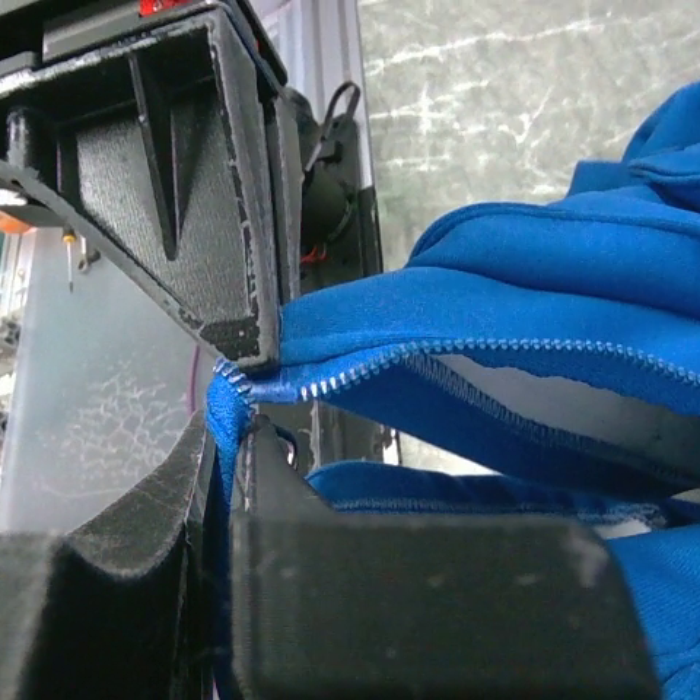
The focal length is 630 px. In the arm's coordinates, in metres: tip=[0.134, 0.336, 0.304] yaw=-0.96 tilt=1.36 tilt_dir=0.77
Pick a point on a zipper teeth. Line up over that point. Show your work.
Zipper teeth: at (325, 387)
Spot straight below the gripper: (560, 551)
Offset right in the image: about 0.024 m (measured in the arm's xy plane; from this camera angle, the point appears left of the landing spot)
Offset up in the image: about 0.004 m
Image right, in the arm's axes = (cos(yaw), sin(yaw)) = (cos(-0.96), sin(-0.96)) = (0.574, -0.819)
Image up, in the arm's axes = (-sin(yaw), cos(yaw)) = (0.819, 0.574)
Move = offset right * image right + offset up * image up = 0.024 * (0.574, -0.819) + 0.004 * (0.819, 0.574) = (0.017, -0.017) m
New position = tip + move = (0.134, 0.336) + (0.017, -0.017) = (0.151, 0.319) m
Distance to move = sqrt(0.017^2 + (-0.017)^2) = 0.024 m
Lined up already (within 0.02 m)? 0.024 >= 0.02, so no
